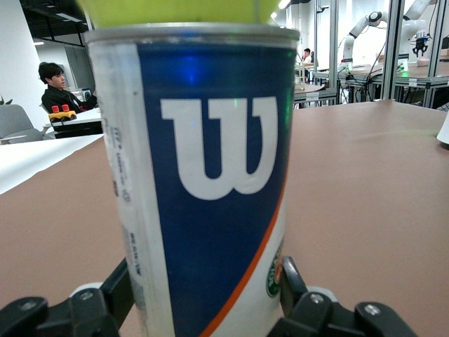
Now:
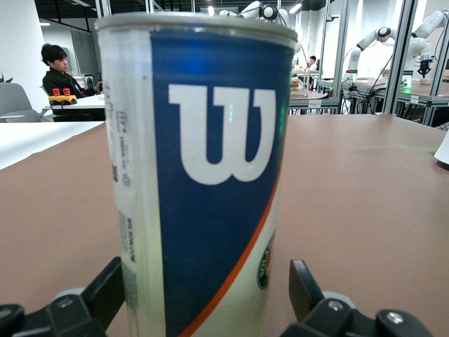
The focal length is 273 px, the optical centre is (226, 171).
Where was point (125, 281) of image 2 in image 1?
[134, 292]
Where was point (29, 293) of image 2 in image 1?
hidden
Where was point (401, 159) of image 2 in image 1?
[403, 144]
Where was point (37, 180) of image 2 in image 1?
[43, 198]
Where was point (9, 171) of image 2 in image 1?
[16, 192]
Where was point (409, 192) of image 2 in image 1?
[414, 176]
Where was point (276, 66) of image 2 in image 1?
moved
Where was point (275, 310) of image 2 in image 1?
hidden
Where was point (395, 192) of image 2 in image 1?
[399, 178]
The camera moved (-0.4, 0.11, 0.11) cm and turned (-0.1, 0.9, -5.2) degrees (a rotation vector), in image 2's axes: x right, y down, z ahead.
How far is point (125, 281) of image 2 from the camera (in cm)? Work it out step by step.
Same point in image 1: (134, 292)
Lens distortion: small
Without the rotation = (134, 292) rotated by (0.1, -0.9, 5.2) degrees = (119, 283)
Disparity in x = 119 − 125 = -6 px, too small to triangulate
Depth ≈ 11.7 cm
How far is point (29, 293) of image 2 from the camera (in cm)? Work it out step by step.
Same point in image 1: hidden, so can't triangulate
Depth ≈ 25.8 cm
